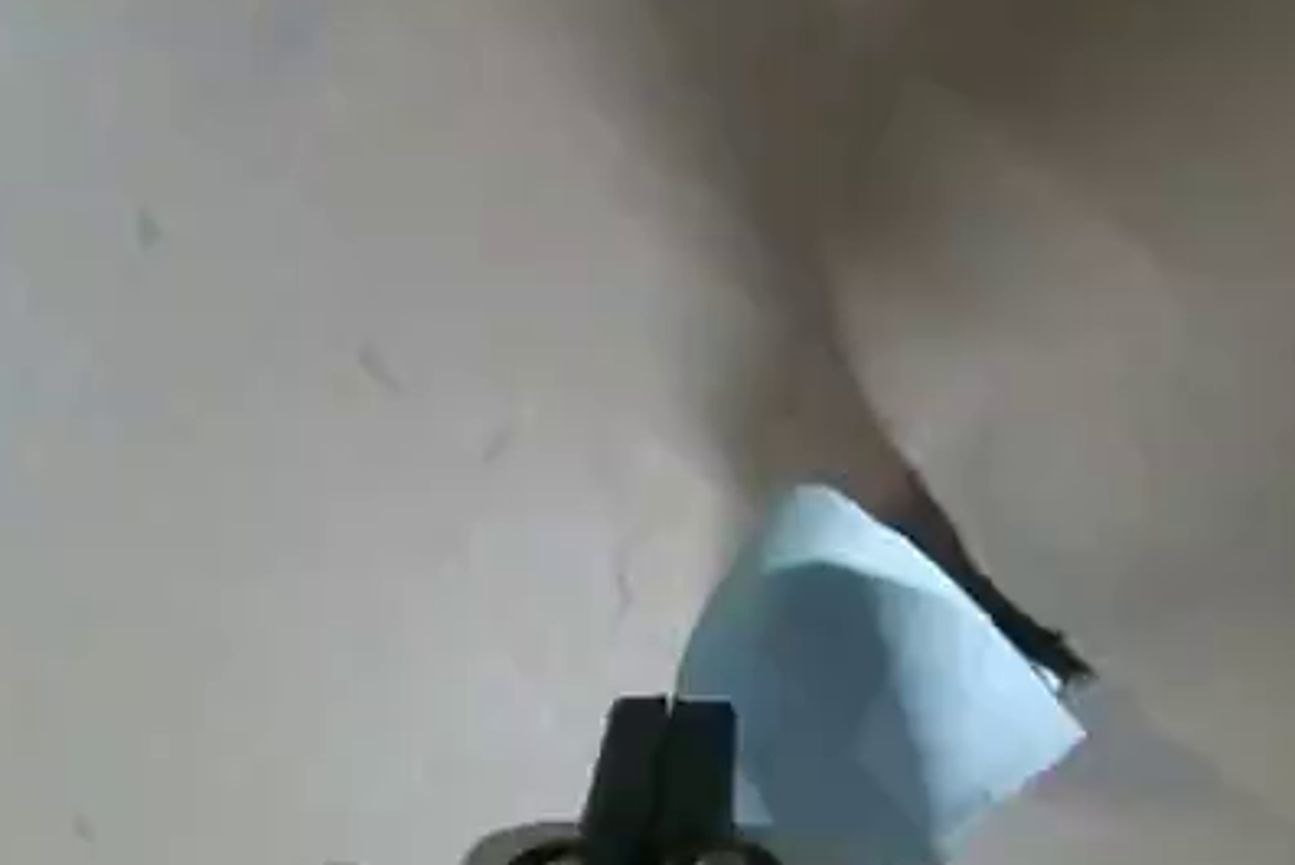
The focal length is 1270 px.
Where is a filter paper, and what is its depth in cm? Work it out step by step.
Position in the image: (862, 696)
Edges: (721, 582), (971, 825)
Span in the image = √((971 - 721)² + (825 - 582)²) = 349 px
Physical span ≈ 5.0 cm
Distance = focal length × physical span / span in the image = 1270 × 5.0 / 349 = 18.2 cm
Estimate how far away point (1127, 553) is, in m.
0.173
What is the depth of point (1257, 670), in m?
0.179
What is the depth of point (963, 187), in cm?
15.4
